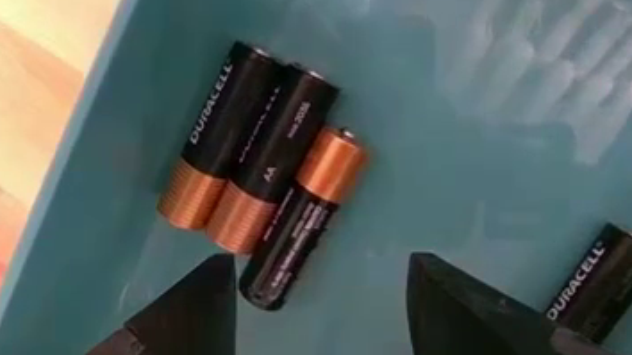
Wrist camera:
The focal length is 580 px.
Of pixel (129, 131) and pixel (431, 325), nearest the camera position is pixel (431, 325).
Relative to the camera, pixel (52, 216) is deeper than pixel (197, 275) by two centimetres.
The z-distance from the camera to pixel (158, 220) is sixteen centimetres.
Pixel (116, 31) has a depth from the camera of ten centimetres.
